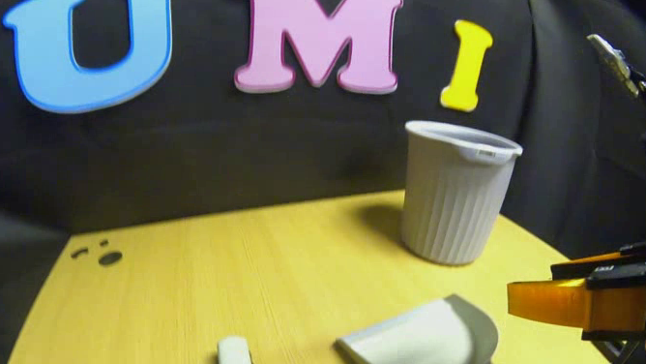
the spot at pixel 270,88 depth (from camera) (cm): 48.0
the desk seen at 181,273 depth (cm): 42.6
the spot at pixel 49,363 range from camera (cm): 20.1
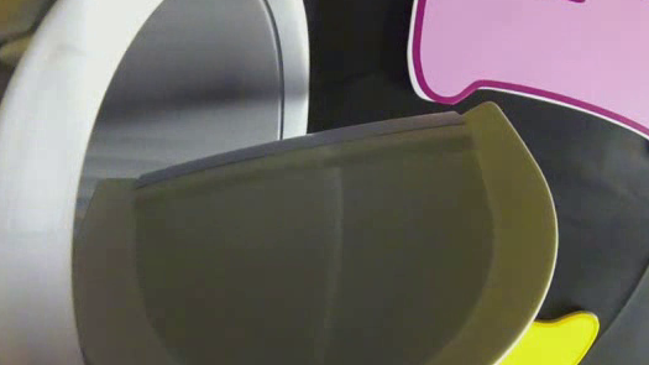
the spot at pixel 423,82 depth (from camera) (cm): 30.2
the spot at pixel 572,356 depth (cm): 31.8
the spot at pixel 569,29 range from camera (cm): 23.8
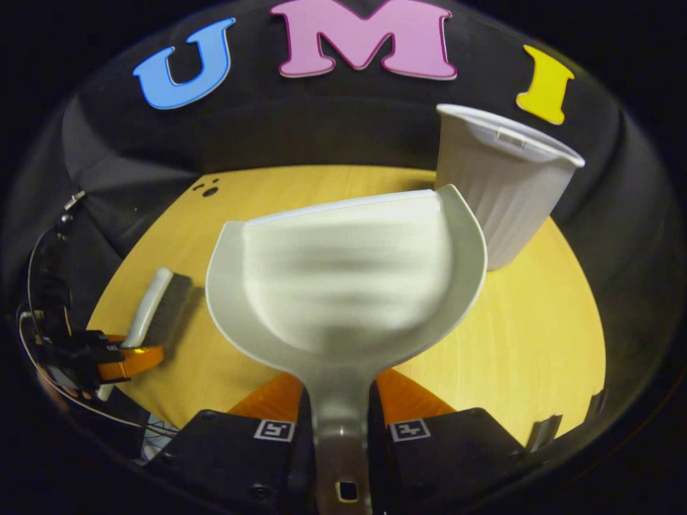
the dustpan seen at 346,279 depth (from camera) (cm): 17.5
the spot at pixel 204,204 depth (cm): 53.6
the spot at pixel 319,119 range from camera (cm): 43.3
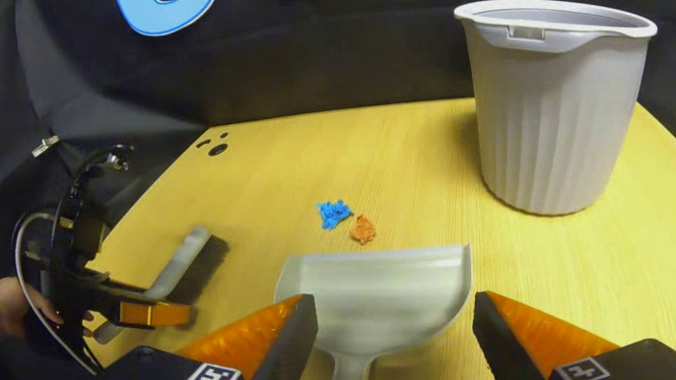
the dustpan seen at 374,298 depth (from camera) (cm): 30.6
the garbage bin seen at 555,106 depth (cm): 20.9
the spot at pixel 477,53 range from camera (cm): 24.1
